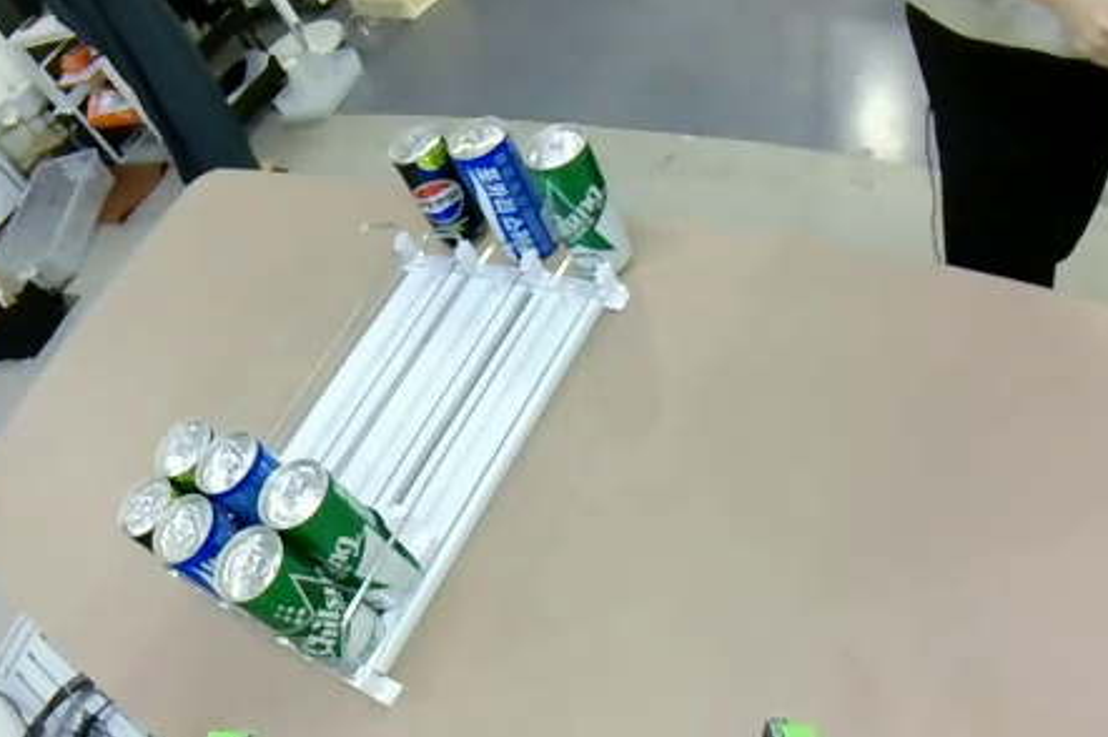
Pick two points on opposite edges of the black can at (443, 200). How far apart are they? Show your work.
True span ≈ 11.2 cm
Opposite edges: (408, 132), (464, 239)
Span in pixels = √((464 - 408)² + (239 - 132)²) = 121 px
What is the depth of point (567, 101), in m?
2.450
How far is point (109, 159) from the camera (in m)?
3.120
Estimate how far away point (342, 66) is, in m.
2.926
